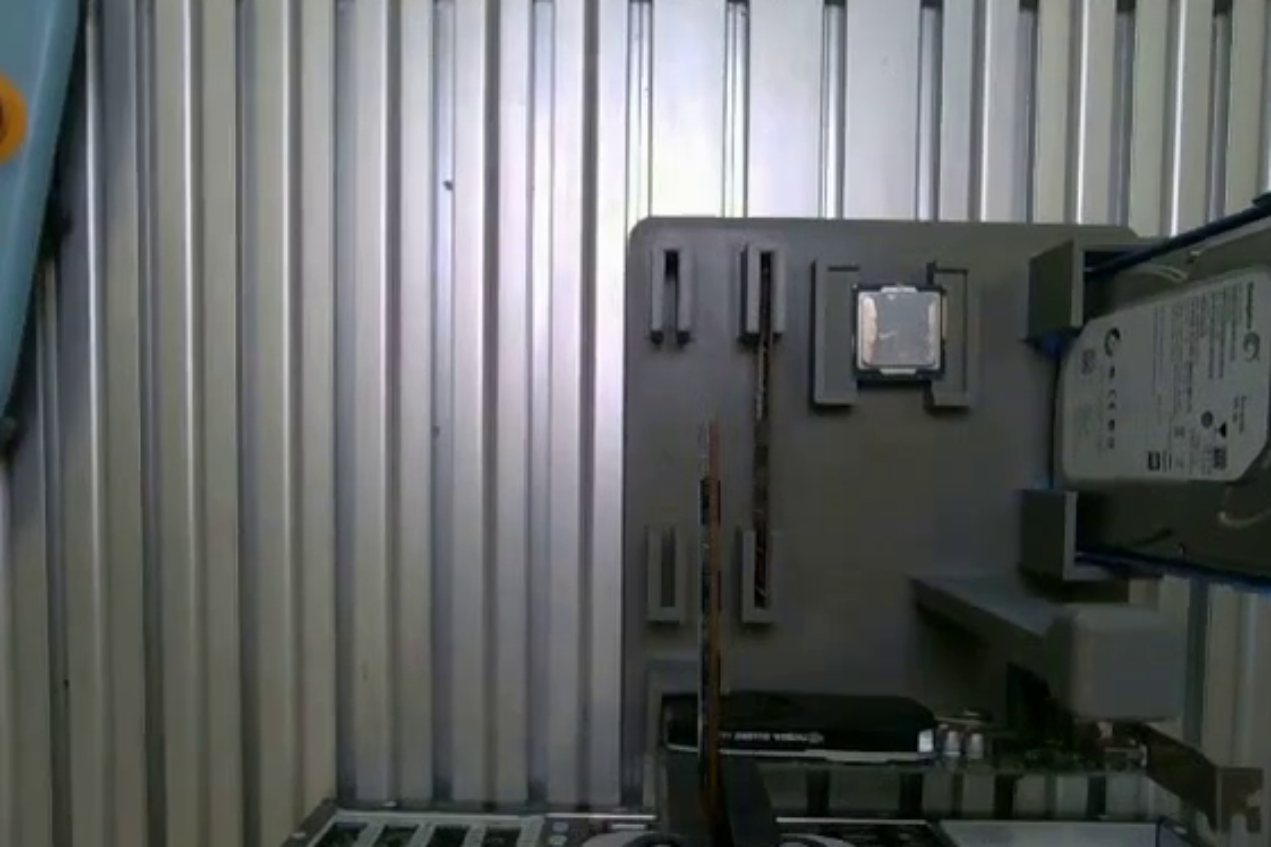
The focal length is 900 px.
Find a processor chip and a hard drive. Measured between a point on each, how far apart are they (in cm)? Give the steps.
Processor chip: pixel (898, 318), depth ≈ 34.3 cm
Hard drive: pixel (1210, 395), depth ≈ 26.1 cm
Difference across the image ≈ 8.0 cm
Depth difference = 34.3 − 26.1 = 8.2 cm
Straight-line distance = √(difference across the image² + depth difference²) = √(8.0² + 8.2²) = 11.5 cm
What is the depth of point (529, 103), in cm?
35.8
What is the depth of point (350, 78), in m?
0.357
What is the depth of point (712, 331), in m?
0.354
